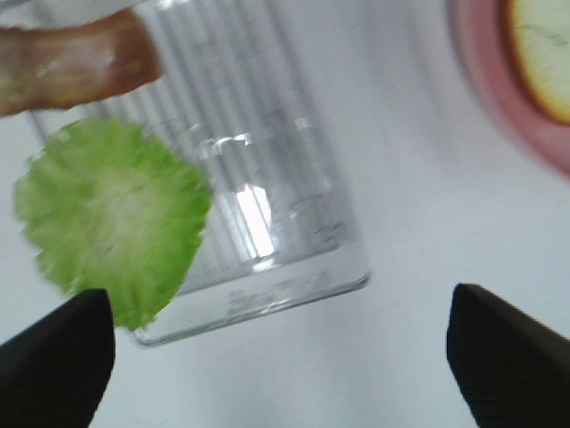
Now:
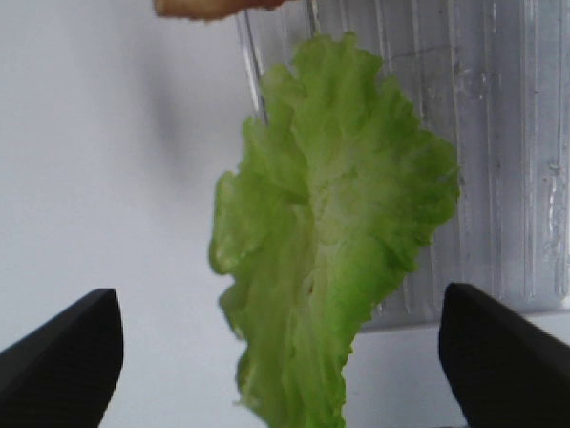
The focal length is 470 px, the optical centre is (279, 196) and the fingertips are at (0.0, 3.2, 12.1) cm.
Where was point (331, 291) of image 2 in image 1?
[138, 258]
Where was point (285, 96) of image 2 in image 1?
[68, 146]
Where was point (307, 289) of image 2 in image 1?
[106, 248]
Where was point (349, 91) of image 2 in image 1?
[124, 144]
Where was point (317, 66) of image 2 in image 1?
[95, 131]
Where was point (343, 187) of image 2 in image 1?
[133, 197]
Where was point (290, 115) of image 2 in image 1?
[74, 155]
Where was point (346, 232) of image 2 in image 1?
[146, 224]
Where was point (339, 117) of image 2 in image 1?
[120, 158]
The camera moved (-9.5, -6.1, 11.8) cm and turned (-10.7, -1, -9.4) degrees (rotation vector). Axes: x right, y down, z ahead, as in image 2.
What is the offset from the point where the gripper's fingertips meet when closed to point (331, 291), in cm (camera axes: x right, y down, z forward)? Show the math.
In image 1: (138, 258)
Lens distortion: small
Corrected for the turn = (138, 258) rotated by (10.7, 1, 9.4) degrees = (146, 147)
Parallax in x = 146 - 331 = -185 px
Pixels from centre = 146 - 279 = -133 px
Depth = (focal length × move right - pixels from centre × move ahead) / parallax = (470 × (-9.5) - (-133) × 11.8) / (-185) = (-4465 - (-1569.4)) / (-185) = -2895.6 / (-185) = 15.7 cm
Right of the camera = (x - centre x) × depth / focal length = (331 - 279) × 15.7 / 470 = 1.7 cm
Down from the camera = (y - centre y) × depth / focal length = (291 - 196) × 15.7 / 470 = 3.2 cm
From the fingertips = (right, down, depth) - fingertips = (1.7, 3.2, 15.7) - (0.0, 3.2, 12.1) = (1.7, 0.0, 3.6) cm
Between the fingers? no
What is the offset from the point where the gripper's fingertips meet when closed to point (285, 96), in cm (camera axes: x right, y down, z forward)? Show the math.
In image 1: (68, 146)
Lens distortion: small
Corrected for the turn = (68, 146) rotated by (10.7, 1, 9.4) degrees = (87, 20)
Parallax in x = 87 - 285 = -198 px
Pixels from centre = 87 - 279 = -192 px
Depth = (focal length × move right - pixels from centre × move ahead) / parallax = (470 × (-9.5) - (-192) × 11.8) / (-198) = (-4465 - (-2265.6)) / (-198) = -2199.4 / (-198) = 11.1 cm
Right of the camera = (x - centre x) × depth / focal length = (285 - 279) × 11.1 / 470 = 0.1 cm
Down from the camera = (y - centre y) × depth / focal length = (96 - 196) × 11.1 / 470 = -2.4 cm
From the fingertips = (right, down, depth) - fingertips = (0.1, -2.4, 11.1) - (0.0, 3.2, 12.1) = (0.1, -5.6, -1.0) cm
Between the fingers? no
